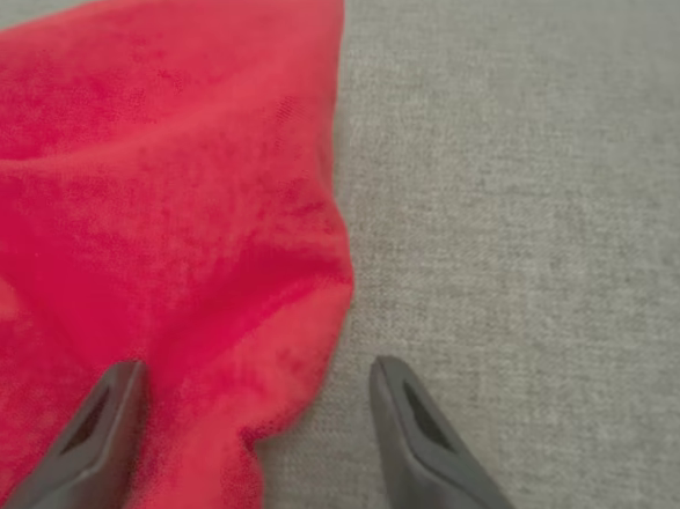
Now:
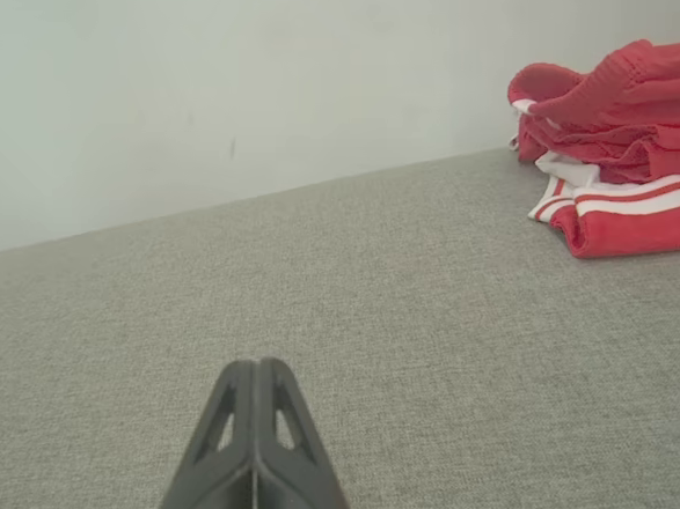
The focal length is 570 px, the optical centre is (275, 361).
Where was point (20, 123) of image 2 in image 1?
out of view
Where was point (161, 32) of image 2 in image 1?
out of view
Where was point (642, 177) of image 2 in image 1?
out of view
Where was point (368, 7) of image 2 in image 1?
out of view
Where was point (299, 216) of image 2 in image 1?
out of view
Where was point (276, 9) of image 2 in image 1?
out of view
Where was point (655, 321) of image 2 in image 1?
out of view
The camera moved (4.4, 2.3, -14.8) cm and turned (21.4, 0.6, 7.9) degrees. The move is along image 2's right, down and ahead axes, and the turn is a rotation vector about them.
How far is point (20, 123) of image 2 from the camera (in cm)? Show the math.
In image 1: out of view, so can't triangulate
Depth by eye ≈ 59.1 cm
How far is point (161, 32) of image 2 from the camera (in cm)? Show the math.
In image 1: out of view, so can't triangulate
Depth by eye ≈ 53.7 cm
